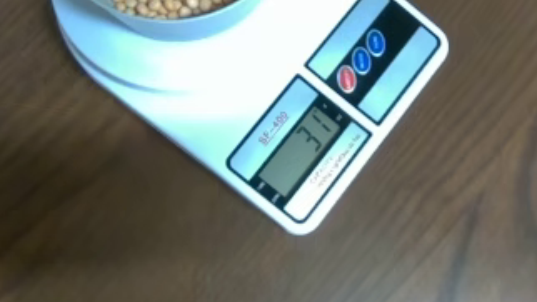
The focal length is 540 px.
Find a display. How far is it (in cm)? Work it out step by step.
Pixel: (311, 139)
Edge pixels: (272, 186), (327, 117)
Size in pixels = √((327 - 272)² + (186 - 117)²) = 88 px
Real size ≈ 5.1 cm
Depth = focal length × real size / size in pixels = 540 × 5.1 / 88 = 31.3 cm
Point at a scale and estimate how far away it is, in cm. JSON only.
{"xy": [277, 97], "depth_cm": 30.8}
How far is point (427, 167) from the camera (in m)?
0.328
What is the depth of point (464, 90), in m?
0.338
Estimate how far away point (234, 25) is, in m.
0.285
